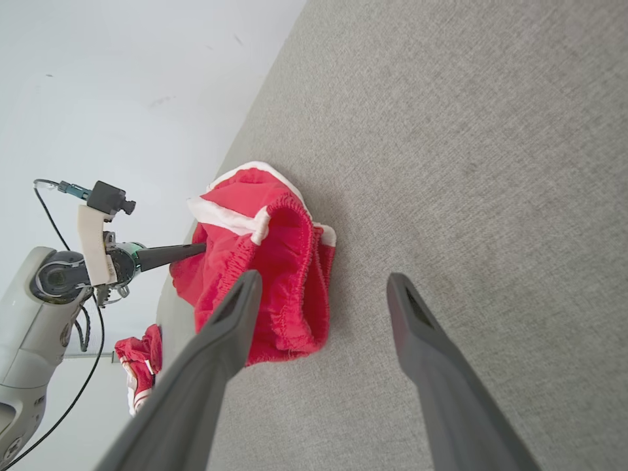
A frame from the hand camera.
Does the pale wall at column 41, row 79 appear deeper in the image than point column 462, row 61? True or false? It may not be in the frame, in which case answer "unknown". -> True
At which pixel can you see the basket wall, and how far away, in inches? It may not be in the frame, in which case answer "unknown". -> unknown
